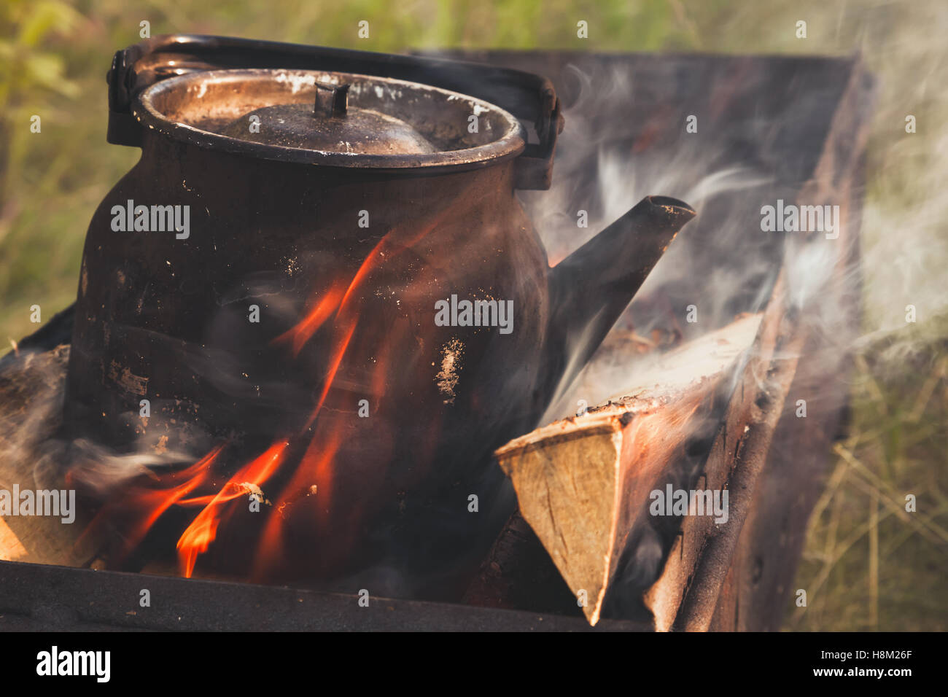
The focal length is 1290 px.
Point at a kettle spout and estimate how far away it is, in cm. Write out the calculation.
Position in the image: (604, 283)
Edge pixels: (547, 394), (664, 196)
Size in pixels = √((664 - 547)² + (394 - 196)²) = 230 px
Actual size ≈ 9.9 cm
Distance = focal length × actual size / size in pixels = 1290 × 9.9 / 230 = 55.5 cm
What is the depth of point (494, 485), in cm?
54.3
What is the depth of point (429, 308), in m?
0.487
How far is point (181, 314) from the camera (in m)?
0.486
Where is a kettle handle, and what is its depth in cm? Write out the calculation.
Position in the image: (410, 68)
Edge pixels: (114, 60), (558, 106)
Size in pixels = √((558 - 114)² + (106 - 60)²) = 446 px
Actual size ≈ 20.0 cm
Distance = focal length × actual size / size in pixels = 1290 × 20.0 / 446 = 57.8 cm
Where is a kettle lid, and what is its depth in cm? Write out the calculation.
Position in the image: (331, 119)
Edge pixels: (132, 106), (524, 136)
Size in pixels = √((524 - 132)² + (136 - 106)²) = 393 px
Actual size ≈ 16.3 cm
Distance = focal length × actual size / size in pixels = 1290 × 16.3 / 393 = 53.5 cm
